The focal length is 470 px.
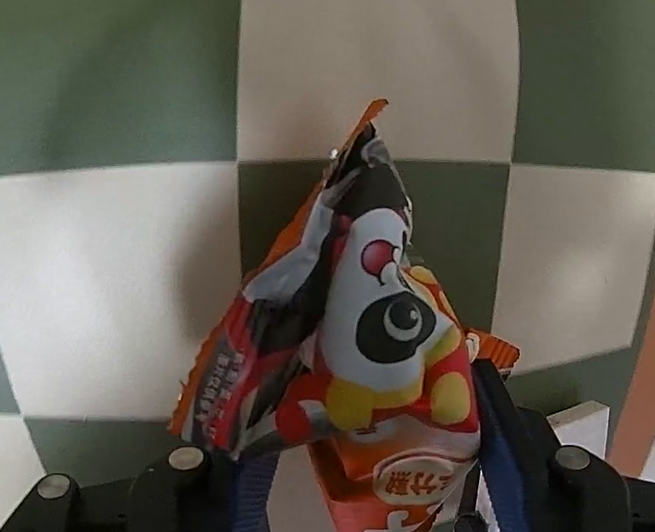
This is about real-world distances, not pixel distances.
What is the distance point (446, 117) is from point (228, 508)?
0.358 feet

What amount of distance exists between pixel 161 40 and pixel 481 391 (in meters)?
0.11

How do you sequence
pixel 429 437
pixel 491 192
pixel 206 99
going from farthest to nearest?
pixel 491 192 > pixel 206 99 > pixel 429 437

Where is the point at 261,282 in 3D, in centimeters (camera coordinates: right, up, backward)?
(-1.2, -0.3, -8.0)

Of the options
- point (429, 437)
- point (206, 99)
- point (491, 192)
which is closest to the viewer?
point (429, 437)

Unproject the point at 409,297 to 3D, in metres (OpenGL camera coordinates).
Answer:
(0.014, -0.005, -0.079)

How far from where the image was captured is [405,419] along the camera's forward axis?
0.08 meters

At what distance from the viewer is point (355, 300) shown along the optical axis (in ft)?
0.26

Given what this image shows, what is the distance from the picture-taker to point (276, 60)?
4.25 inches

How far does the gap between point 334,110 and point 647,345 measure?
0.17 metres

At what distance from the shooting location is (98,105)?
10.2 centimetres

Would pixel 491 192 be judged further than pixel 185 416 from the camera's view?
Yes

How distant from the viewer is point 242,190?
0.12 meters

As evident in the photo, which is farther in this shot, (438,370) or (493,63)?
(493,63)

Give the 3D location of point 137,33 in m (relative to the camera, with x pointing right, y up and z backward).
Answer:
(-0.049, 0.057, -0.098)

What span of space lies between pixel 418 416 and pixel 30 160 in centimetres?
11.1

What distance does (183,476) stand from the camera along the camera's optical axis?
0.243 feet

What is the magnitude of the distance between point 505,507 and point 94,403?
4.59 inches

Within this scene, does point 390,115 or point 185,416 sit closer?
point 185,416

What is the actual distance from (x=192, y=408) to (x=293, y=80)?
0.263 ft

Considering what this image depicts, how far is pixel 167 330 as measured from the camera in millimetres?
124

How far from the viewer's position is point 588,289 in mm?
151

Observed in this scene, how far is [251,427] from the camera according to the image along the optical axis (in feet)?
0.26
